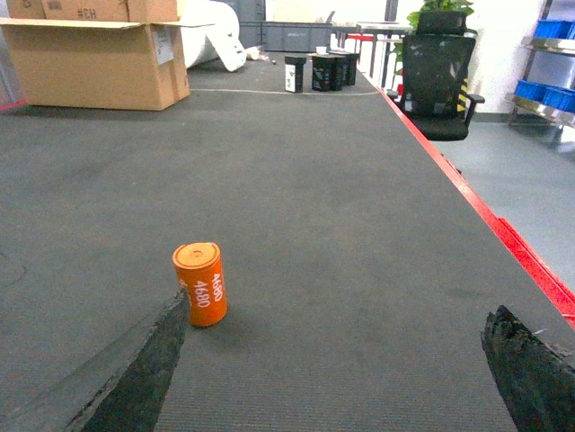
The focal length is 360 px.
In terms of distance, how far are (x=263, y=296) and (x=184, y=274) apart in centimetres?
10.9

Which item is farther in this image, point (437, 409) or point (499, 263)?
point (499, 263)

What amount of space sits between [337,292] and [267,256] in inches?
4.40

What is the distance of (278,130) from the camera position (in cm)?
98.7

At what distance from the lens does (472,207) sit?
2.053 ft

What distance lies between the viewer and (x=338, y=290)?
427 mm

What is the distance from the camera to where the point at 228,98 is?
131.4 cm

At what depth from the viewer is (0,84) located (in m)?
1.16

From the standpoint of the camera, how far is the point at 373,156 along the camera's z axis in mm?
841

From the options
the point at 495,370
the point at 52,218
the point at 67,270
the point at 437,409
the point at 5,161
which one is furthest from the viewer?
the point at 5,161

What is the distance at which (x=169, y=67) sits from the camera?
3.773ft

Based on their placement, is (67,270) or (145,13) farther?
(145,13)

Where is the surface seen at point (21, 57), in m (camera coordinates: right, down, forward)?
(-0.821, -0.505, 1.076)

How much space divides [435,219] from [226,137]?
1.883ft

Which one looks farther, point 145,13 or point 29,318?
point 145,13

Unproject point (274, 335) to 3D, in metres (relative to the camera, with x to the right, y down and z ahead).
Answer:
(-0.020, 0.111, 0.365)

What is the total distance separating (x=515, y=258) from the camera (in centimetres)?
49.3

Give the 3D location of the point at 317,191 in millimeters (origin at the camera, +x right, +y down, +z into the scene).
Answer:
(42, -62, 664)

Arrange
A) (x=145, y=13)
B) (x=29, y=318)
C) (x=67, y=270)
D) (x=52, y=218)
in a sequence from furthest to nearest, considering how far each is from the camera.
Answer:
(x=145, y=13), (x=52, y=218), (x=67, y=270), (x=29, y=318)

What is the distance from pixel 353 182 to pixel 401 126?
44.1cm

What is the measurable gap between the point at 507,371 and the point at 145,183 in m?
0.69

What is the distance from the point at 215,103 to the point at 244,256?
35.89 inches

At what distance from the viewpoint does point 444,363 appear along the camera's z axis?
0.34 meters
